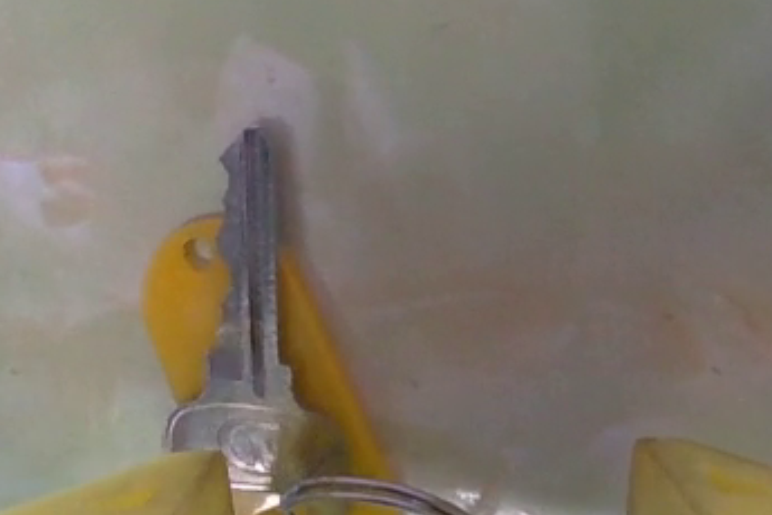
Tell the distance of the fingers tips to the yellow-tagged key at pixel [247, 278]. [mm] around 33 millimetres
